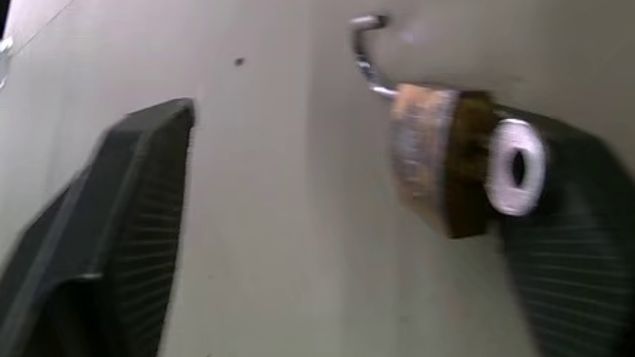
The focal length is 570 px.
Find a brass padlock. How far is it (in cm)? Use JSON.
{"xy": [442, 125], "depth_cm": 9.0}
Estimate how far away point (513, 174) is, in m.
0.08
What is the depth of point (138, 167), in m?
0.07
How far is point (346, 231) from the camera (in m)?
0.12
